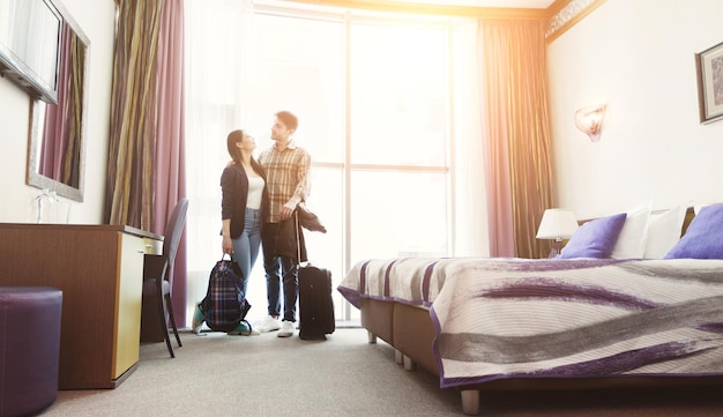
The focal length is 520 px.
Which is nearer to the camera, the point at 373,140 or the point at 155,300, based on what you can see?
the point at 155,300

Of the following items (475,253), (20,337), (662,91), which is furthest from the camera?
(475,253)

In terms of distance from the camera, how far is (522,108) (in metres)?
4.87

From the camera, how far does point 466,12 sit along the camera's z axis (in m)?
4.88

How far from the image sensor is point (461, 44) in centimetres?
497

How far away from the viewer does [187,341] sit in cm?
331

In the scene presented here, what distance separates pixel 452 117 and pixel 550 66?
1.05 meters

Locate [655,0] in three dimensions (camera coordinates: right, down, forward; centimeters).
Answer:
(203, -144, 358)

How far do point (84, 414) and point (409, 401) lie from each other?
107 centimetres

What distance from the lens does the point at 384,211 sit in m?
4.92

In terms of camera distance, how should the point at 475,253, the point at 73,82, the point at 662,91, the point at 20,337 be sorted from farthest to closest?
the point at 475,253 → the point at 662,91 → the point at 73,82 → the point at 20,337

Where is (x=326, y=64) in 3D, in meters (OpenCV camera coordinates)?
(-0.34, -1.38, 4.94)

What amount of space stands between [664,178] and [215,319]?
3.13 m

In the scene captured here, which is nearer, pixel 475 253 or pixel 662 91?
pixel 662 91

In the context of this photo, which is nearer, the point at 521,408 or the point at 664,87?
the point at 521,408

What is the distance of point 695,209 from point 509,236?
1.81 metres

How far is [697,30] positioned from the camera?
3.22 m

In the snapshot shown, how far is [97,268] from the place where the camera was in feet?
6.66

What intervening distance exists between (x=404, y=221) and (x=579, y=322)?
10.7ft

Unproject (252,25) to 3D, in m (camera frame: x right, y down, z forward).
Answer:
(-0.95, -1.59, 4.50)

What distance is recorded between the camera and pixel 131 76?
13.3 ft

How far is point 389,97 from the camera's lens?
5016mm

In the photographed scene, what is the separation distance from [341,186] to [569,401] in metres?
3.25
